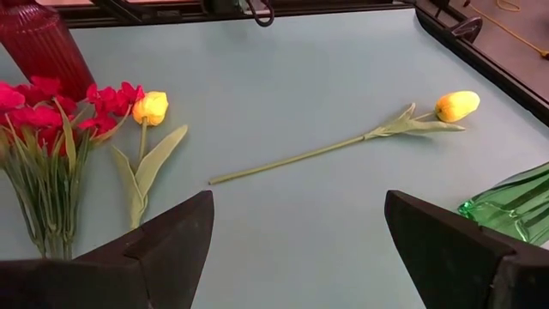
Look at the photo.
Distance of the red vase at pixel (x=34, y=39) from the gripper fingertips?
32.2 cm, roughly.
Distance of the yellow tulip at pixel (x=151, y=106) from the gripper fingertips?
24.1 cm, roughly.
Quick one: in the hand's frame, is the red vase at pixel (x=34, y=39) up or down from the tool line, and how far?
Shift 6.5 cm up.
